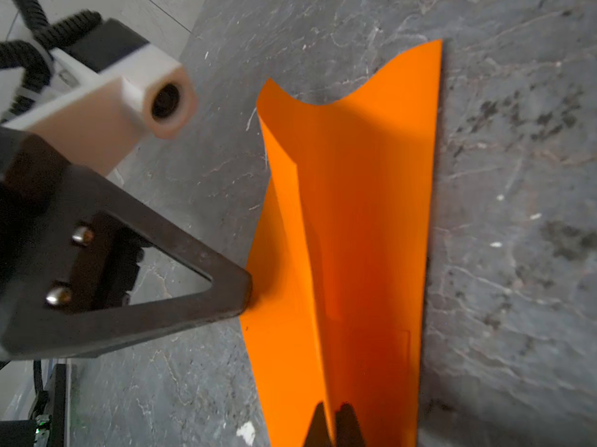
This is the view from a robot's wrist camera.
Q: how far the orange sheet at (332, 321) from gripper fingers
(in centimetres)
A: 3 cm
